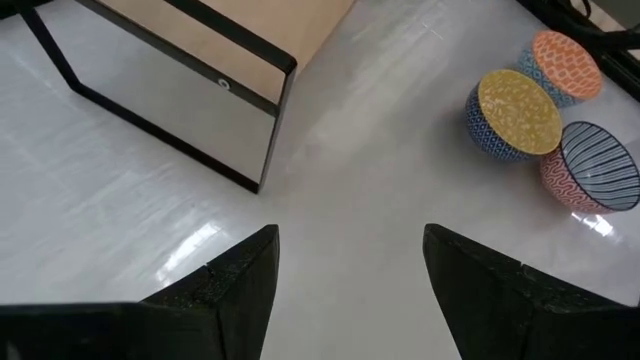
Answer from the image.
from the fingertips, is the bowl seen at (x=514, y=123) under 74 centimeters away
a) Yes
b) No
a
